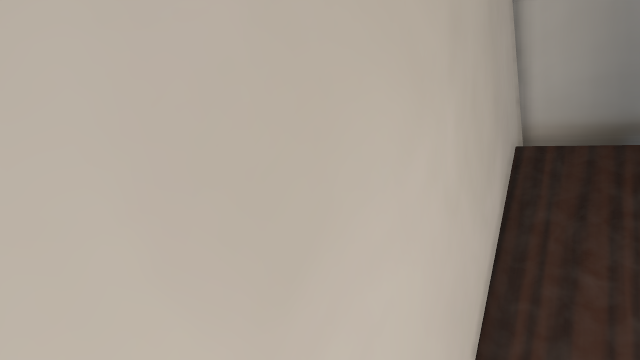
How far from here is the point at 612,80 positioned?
1.016m

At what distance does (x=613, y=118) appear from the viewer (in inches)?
42.27

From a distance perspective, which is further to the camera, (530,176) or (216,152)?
(530,176)

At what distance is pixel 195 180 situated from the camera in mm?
196

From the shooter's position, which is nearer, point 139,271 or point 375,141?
point 139,271

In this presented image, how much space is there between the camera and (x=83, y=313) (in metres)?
0.153

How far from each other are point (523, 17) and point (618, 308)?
639 mm

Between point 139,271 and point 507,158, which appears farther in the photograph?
point 507,158

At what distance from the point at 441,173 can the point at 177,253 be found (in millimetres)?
404

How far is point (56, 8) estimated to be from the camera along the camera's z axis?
14.3 cm

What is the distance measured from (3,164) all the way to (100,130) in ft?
0.108

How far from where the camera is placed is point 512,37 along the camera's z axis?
3.288ft

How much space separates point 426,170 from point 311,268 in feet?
0.797

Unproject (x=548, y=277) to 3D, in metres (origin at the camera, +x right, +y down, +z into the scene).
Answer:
(0.412, 0.176, 0.802)

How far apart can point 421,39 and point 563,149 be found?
741mm

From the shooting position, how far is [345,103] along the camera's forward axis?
1.036 ft

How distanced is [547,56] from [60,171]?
1121mm

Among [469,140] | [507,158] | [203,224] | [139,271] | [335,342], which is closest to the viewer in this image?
[139,271]

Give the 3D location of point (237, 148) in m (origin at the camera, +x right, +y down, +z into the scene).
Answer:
(-0.041, -0.016, 0.219)

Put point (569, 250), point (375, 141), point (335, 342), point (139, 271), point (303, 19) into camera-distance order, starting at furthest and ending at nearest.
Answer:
point (569, 250), point (375, 141), point (335, 342), point (303, 19), point (139, 271)

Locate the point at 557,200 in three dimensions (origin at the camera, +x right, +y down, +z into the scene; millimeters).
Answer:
(495, 43, 926)

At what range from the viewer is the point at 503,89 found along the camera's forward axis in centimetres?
91.3

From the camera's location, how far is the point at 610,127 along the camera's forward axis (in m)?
1.092
